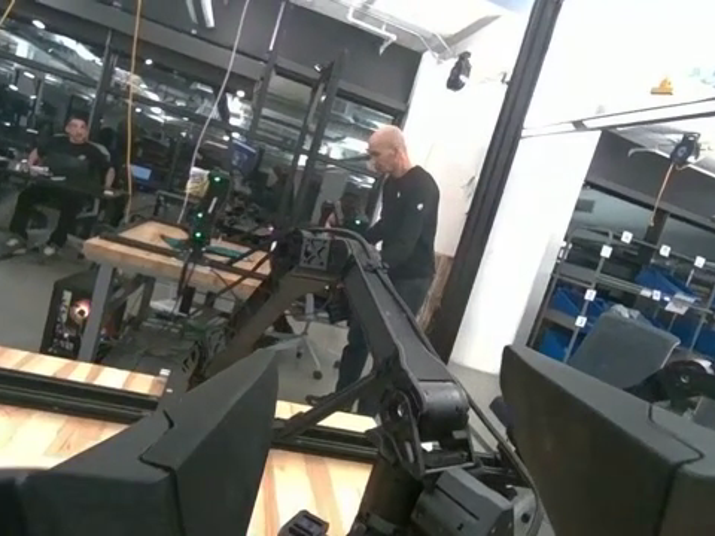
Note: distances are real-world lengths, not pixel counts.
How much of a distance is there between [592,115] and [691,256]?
2.624 meters

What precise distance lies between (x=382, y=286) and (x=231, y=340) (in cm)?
28.8

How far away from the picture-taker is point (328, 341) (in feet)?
12.295

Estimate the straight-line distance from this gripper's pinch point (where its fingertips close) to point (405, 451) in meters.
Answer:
0.315

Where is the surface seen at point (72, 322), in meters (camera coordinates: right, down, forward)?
(-1.373, 0.262, 2.287)

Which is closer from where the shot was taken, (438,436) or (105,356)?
(438,436)

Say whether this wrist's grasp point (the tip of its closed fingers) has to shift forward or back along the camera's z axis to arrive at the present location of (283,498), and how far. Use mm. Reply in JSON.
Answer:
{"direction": "forward", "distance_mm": 552}

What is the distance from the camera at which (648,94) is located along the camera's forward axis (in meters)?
2.352

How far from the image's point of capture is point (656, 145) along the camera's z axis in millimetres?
5132

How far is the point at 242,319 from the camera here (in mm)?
678

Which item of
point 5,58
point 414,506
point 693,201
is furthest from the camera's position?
point 693,201

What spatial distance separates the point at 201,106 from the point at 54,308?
2.725m

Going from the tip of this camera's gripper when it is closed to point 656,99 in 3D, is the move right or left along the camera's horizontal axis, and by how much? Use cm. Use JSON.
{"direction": "right", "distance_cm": 144.7}

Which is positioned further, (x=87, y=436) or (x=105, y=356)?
(x=105, y=356)

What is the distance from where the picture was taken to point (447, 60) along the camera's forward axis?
4721 mm

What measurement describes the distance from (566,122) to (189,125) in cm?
324.6

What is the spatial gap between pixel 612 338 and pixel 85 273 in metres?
2.648

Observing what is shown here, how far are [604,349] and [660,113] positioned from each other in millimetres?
1446

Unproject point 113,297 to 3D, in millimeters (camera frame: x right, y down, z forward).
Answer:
(-1097, 131, 2148)

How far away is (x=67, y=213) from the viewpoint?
3.968 metres

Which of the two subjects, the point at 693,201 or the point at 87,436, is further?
the point at 693,201

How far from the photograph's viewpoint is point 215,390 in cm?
8.1

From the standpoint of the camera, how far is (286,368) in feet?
11.180

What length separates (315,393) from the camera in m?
3.142

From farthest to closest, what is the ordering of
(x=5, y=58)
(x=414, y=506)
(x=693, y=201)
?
(x=693, y=201) → (x=5, y=58) → (x=414, y=506)

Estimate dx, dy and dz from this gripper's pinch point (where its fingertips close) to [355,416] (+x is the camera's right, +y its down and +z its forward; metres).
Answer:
(-0.014, 0.287, 0.887)

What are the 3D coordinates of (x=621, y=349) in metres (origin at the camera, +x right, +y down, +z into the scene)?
(1.256, 0.386, 2.292)
